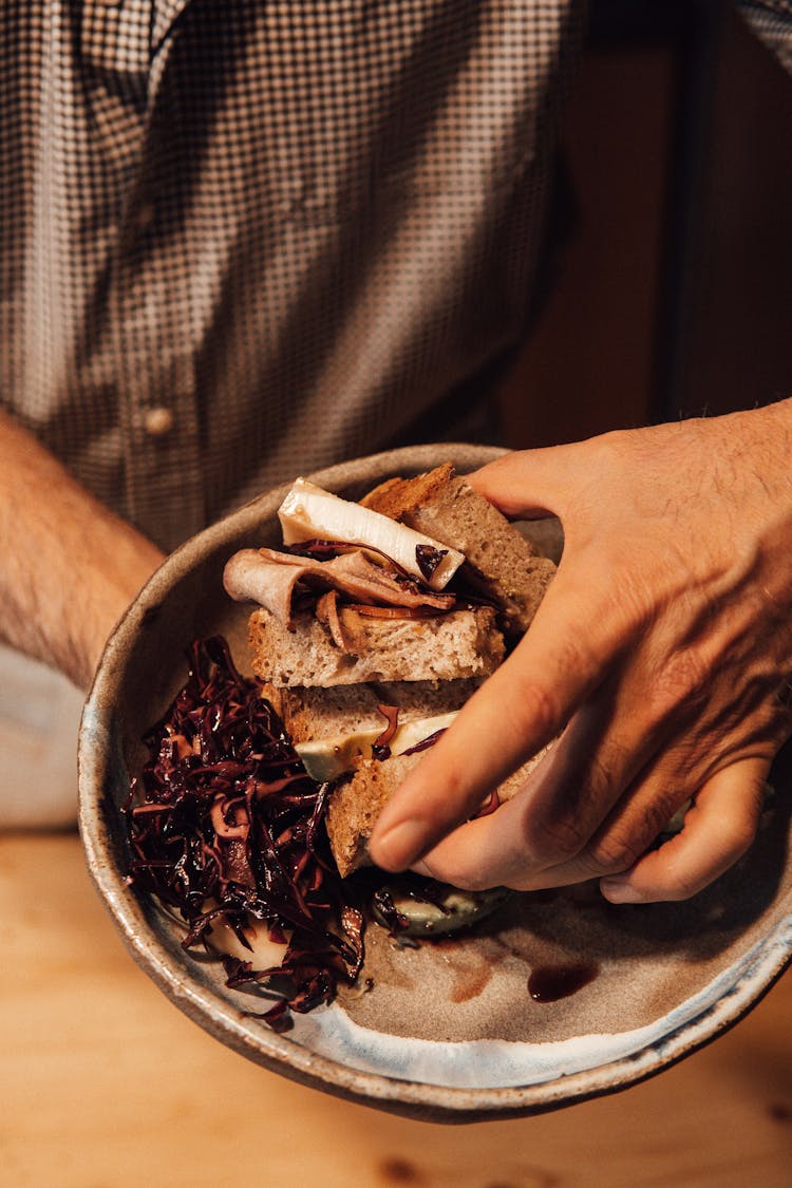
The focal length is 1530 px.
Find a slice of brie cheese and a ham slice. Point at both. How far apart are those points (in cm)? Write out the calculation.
Slice of brie cheese: pixel (361, 531), depth ≈ 45.8 cm
Ham slice: pixel (321, 576), depth ≈ 45.0 cm
Offset across the image ≈ 1.8 cm
Depth offset = 45.8 − 45.0 = 0.8 cm
Straight-line distance = √(offset across the image² + depth offset²) = √(1.8² + 0.8²) = 2.0 cm
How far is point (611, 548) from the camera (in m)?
0.42
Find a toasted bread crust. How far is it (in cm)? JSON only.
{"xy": [377, 648], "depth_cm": 44.8}
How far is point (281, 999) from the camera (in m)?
0.44
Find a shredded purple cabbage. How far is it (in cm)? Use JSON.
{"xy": [241, 836], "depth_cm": 46.3}
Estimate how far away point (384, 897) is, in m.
0.47
